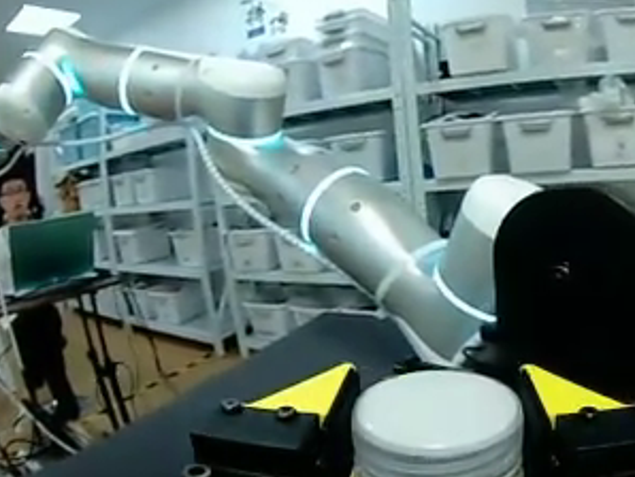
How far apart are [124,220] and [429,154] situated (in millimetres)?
2555

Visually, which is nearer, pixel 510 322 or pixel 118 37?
pixel 510 322

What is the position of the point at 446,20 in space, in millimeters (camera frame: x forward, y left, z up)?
(2183, -652, 1204)

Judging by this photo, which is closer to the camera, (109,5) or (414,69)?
(414,69)

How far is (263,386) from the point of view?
55.8 cm

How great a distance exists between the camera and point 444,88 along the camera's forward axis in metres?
1.725

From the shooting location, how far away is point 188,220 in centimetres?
311.8

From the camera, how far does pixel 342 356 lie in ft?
2.023

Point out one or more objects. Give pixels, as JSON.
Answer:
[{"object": "cap", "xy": [437, 450]}]

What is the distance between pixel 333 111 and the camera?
209.2cm

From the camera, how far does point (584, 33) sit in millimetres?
1409

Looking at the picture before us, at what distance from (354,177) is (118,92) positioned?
0.387 meters

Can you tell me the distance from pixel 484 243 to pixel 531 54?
1615 millimetres

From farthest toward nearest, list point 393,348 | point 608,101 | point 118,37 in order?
1. point 118,37
2. point 608,101
3. point 393,348

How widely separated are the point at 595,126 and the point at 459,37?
0.657 metres

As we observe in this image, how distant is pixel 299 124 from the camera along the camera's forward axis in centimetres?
240.8

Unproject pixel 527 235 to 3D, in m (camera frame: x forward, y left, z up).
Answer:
(0.159, -0.080, 0.001)

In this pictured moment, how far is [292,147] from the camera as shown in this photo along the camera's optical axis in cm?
52.9
